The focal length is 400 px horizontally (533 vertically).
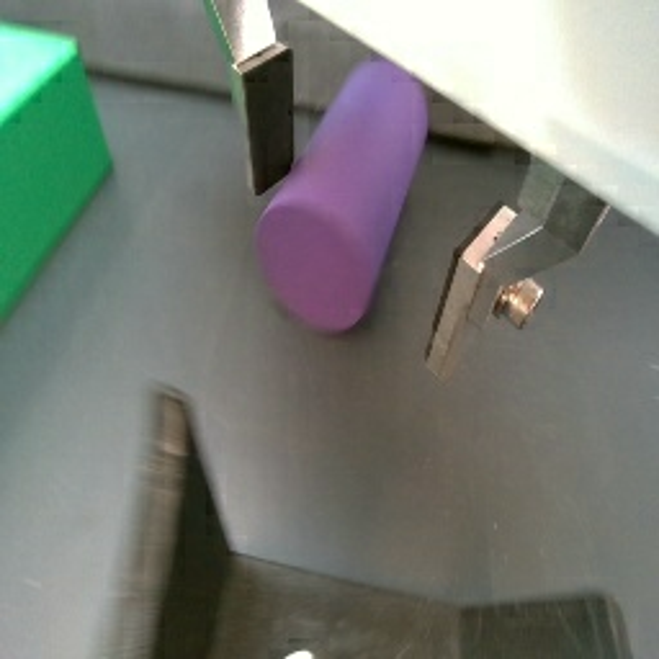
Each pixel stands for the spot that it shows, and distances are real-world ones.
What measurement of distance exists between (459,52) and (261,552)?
11.9 cm

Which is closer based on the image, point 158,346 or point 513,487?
point 513,487

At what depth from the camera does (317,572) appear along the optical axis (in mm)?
130

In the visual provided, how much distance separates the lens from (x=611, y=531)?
5.54 inches

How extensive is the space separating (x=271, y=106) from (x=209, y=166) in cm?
9.6

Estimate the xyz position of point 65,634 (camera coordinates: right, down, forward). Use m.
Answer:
(-0.076, 0.067, 0.118)

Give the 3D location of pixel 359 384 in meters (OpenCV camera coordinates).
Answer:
(0.015, 0.016, 0.166)

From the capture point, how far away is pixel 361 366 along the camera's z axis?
17.0cm

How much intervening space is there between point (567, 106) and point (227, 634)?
123mm

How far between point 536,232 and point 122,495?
141 millimetres

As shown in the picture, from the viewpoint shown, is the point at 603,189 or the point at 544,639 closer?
the point at 603,189

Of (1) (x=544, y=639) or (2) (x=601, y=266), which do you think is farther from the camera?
(2) (x=601, y=266)

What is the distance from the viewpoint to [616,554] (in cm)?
13.7

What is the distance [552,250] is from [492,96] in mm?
36

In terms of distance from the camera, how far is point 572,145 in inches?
2.55

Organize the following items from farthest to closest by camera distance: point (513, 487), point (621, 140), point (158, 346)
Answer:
point (158, 346) > point (513, 487) > point (621, 140)

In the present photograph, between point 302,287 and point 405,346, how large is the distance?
0.05 metres

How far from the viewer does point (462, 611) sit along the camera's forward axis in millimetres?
119

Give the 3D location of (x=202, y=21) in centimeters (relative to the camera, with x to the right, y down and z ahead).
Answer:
(-7.7, -15.1, 25.9)

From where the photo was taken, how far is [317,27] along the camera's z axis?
250 mm

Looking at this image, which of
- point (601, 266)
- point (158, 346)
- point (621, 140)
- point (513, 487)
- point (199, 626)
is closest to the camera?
point (621, 140)

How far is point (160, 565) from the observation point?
0.07 m

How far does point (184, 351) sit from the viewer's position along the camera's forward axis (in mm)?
170
